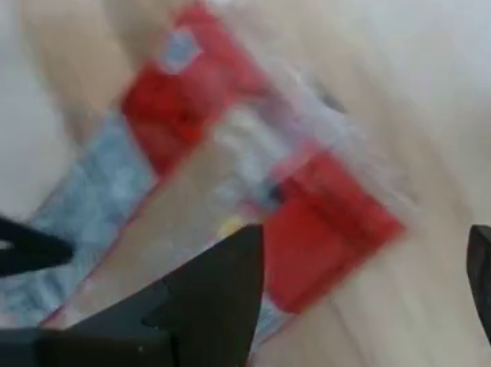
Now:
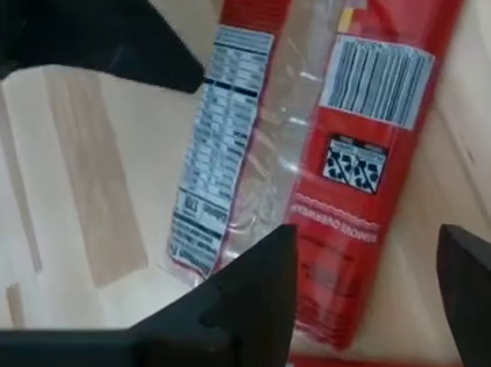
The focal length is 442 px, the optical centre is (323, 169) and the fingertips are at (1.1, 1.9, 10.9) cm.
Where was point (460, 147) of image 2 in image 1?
[360, 346]
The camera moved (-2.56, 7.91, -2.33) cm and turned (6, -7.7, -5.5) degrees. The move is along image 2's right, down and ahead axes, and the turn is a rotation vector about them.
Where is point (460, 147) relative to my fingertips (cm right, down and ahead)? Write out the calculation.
In image 1: (360, 346)
Lens distortion: small
Corrected for the turn = (360, 346) rotated by (-6, 7.7, 5.5) degrees = (403, 412)
Shift in y = 412 - 147 = 265 px
Pixels from centre = 412 - 169 = 243 px
Depth = (focal length * move down - pixels from centre * move ahead) / shift = (442 * 7.91 - 243 * (-2.33)) / 265 = (3496.22 - (-566.19)) / 265 = 4062.41 / 265 = 15.3 cm
Right of the camera = (x - centre x) * depth / focal length = (460 - 323) * 15.3 / 442 = 4.7 cm
Down from the camera = (y - centre y) * depth / focal length = (147 - 169) * 15.3 / 442 = -0.8 cm
Offset = (right, down, depth) - fingertips = (4.7, -0.8, 15.3) - (1.1, 1.9, 10.9) = (3.6, -2.7, 4.4) cm
Is that point where the fingertips would close? no
